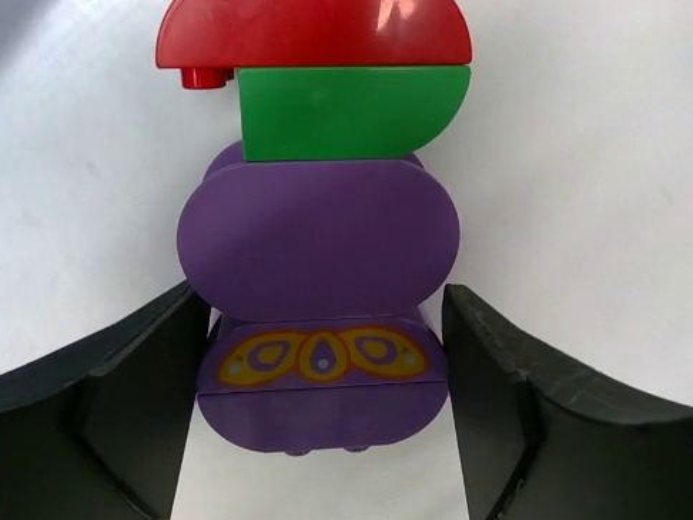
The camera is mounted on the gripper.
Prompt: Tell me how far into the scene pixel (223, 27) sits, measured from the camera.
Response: Pixel (223, 27) is at a depth of 10.4 cm.

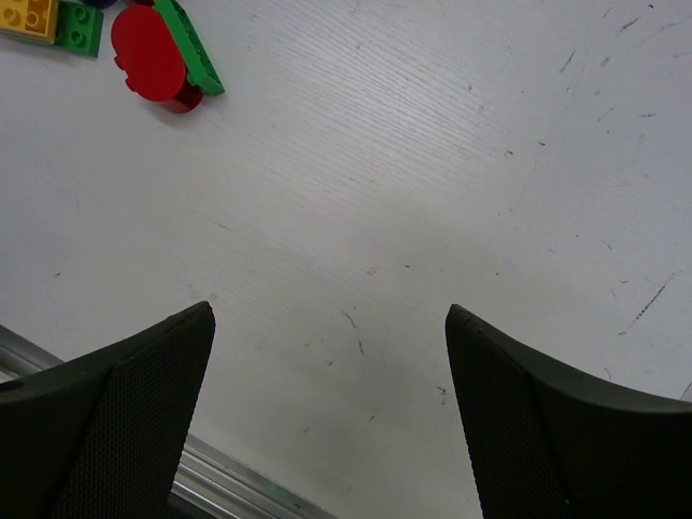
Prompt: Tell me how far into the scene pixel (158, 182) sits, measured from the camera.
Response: Pixel (158, 182) is at a depth of 31.1 cm.

